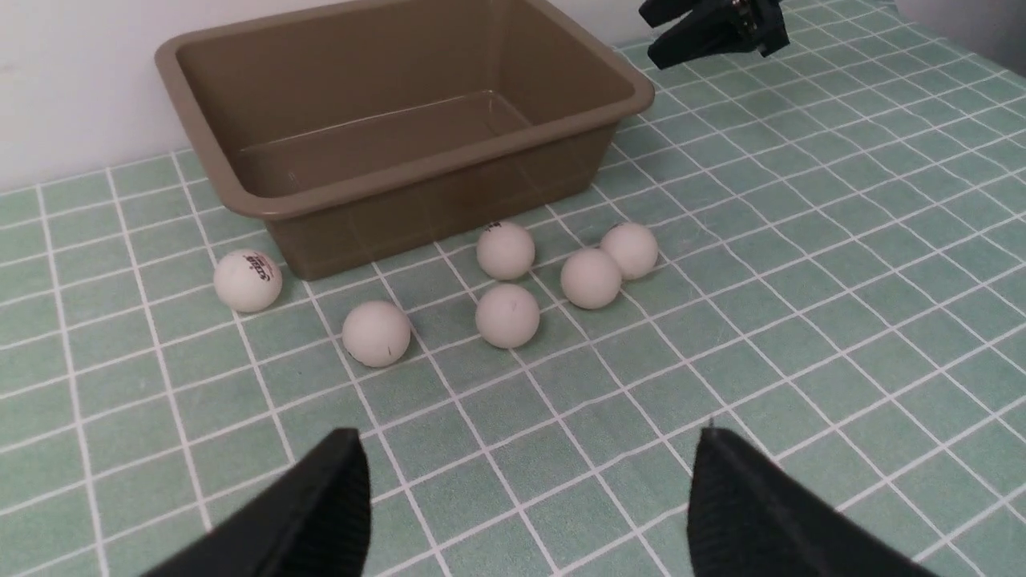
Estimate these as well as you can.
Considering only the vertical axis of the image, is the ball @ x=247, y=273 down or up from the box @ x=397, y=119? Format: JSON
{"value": "down"}
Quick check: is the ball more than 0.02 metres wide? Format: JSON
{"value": true}
